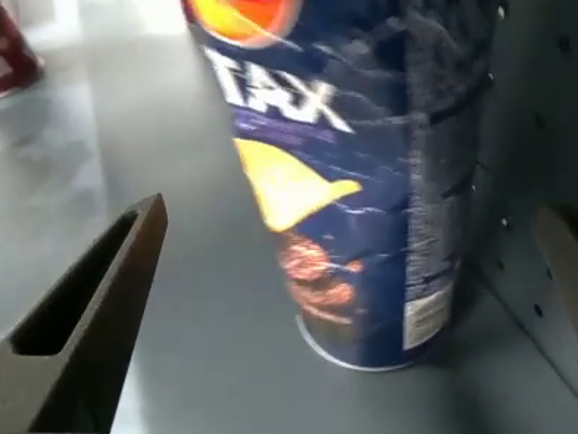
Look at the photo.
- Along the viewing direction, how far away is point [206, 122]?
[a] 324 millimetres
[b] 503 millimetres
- a
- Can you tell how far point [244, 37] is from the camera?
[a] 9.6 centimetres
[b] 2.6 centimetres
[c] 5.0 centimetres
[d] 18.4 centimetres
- a
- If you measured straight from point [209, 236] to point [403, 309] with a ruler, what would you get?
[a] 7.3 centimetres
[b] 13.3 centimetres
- b
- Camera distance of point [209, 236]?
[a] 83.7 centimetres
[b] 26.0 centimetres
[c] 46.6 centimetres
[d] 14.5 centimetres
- b
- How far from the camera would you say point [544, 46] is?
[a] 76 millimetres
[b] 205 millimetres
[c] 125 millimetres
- c
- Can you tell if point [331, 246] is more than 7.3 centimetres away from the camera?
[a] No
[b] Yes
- b
